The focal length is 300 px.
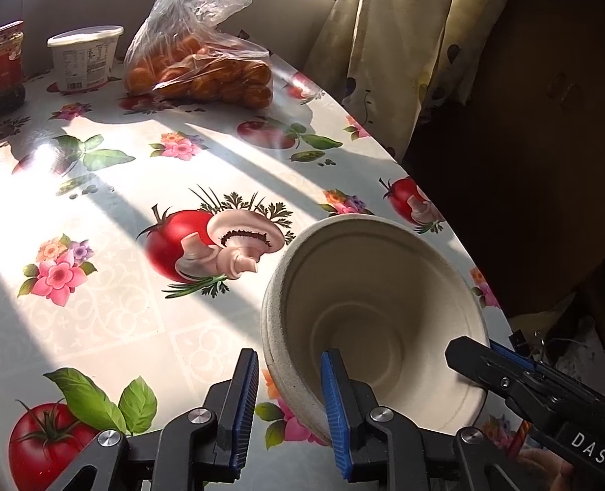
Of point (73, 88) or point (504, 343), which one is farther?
point (73, 88)

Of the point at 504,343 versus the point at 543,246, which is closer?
the point at 504,343

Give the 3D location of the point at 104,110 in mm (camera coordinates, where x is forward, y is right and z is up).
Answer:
(282, -235, 173)

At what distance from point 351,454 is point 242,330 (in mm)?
118

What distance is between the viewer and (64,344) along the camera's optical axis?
12.3 cm

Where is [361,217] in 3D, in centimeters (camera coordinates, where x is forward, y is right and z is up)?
(16.6, 3.3, 1.6)

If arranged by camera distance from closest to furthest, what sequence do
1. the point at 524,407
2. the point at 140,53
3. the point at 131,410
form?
the point at 524,407 < the point at 131,410 < the point at 140,53

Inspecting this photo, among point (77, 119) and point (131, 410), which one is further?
point (77, 119)

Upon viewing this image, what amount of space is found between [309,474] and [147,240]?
0.179 meters

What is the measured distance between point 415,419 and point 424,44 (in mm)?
582

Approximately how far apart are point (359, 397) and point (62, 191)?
10.12 inches

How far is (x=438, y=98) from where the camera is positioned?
806mm

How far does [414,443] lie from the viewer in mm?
61

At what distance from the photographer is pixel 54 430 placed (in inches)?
3.58

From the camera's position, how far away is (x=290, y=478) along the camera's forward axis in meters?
0.121

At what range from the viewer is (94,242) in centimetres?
17.1

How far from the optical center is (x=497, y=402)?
0.194 metres

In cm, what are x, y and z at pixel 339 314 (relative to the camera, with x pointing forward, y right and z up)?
(17.5, 2.2, -4.1)

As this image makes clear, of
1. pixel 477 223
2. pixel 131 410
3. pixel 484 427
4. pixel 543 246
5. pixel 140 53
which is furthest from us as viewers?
pixel 477 223

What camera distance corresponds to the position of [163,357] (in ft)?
0.468

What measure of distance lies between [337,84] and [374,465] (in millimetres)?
762

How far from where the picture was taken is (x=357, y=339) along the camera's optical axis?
0.175 meters

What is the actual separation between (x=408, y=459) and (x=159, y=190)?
0.788 feet
